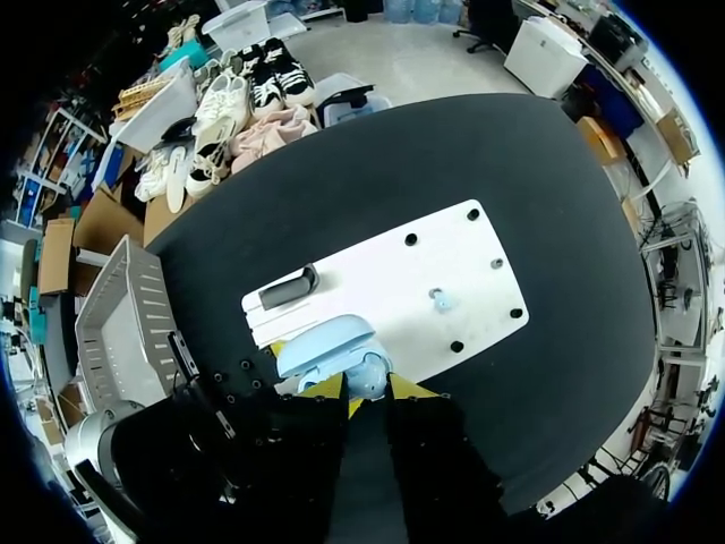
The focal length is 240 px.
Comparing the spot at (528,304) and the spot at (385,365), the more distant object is the spot at (528,304).
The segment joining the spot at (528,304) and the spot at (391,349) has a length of seven inches.
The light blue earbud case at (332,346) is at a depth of four inches.
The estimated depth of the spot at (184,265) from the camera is eleven inches.
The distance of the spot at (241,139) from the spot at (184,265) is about seventeen inches.
